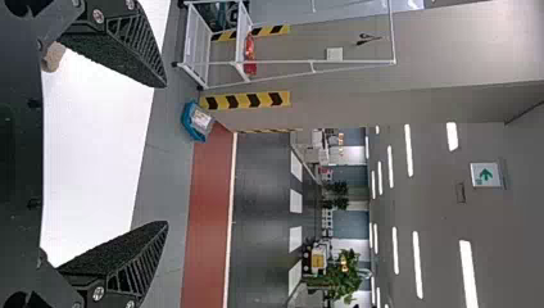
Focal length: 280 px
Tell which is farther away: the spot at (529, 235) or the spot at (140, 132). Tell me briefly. My answer is the spot at (529, 235).
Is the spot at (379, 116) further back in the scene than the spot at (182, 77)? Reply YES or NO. YES.
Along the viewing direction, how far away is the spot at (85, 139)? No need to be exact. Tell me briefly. 0.4 m from the camera.
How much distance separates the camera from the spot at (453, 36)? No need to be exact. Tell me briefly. Roughly 2.1 m.
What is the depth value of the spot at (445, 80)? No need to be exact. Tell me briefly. Looks like 2.0 m.
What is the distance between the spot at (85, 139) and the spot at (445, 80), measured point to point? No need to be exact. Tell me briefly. Estimated: 2.2 m.
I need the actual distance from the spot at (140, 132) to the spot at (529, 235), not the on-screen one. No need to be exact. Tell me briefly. 3.1 m
